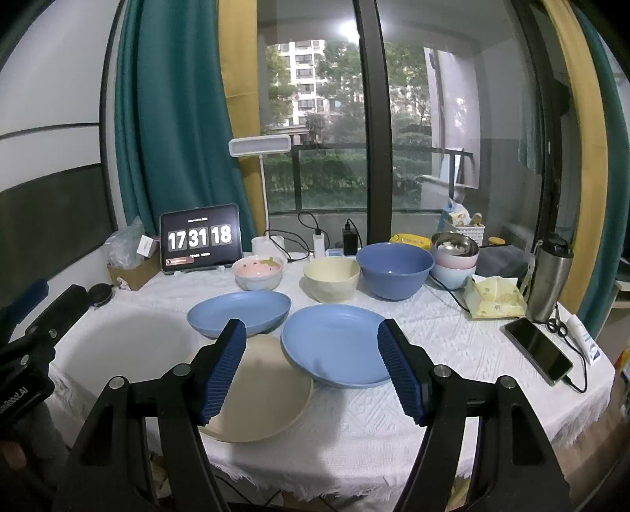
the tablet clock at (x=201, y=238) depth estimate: 63.9 cm
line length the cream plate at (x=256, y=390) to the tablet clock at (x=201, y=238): 48.2 cm
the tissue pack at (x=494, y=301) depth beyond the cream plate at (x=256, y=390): 6.6 cm
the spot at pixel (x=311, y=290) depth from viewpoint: 48.7 cm
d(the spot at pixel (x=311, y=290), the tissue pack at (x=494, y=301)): 37.1 cm
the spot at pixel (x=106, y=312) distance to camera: 43.3 cm
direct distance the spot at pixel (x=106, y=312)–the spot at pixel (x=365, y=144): 90.0 cm
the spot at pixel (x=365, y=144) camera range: 71.8 cm
